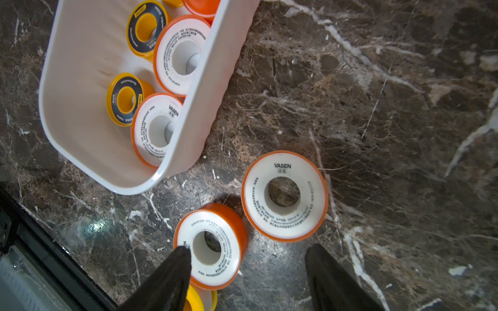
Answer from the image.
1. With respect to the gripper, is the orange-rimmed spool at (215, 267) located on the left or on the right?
Left
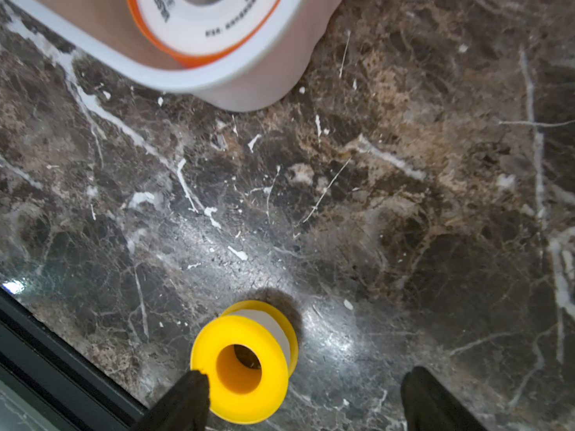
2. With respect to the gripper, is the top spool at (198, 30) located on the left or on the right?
Left
